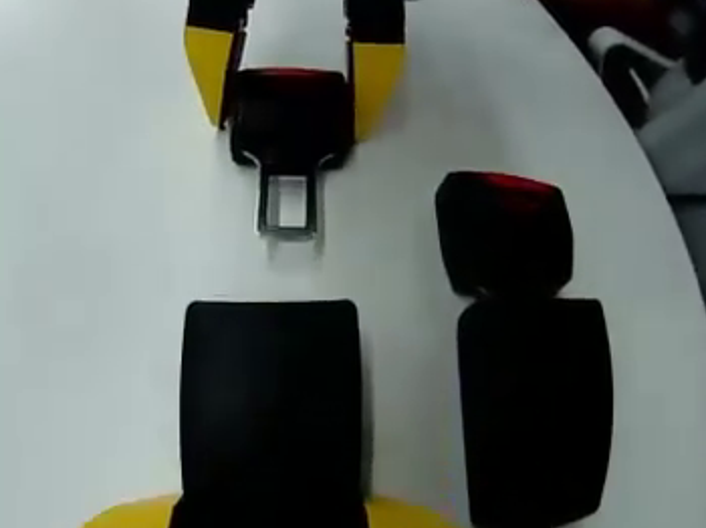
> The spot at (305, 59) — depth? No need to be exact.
around 217 millimeters
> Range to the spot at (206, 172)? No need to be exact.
around 172 millimeters
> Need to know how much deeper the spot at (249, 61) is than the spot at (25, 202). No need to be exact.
around 58 millimeters
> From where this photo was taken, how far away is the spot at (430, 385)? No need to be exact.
around 144 millimeters
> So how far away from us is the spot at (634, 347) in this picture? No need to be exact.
around 166 millimeters
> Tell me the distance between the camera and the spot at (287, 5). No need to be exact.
around 247 millimeters
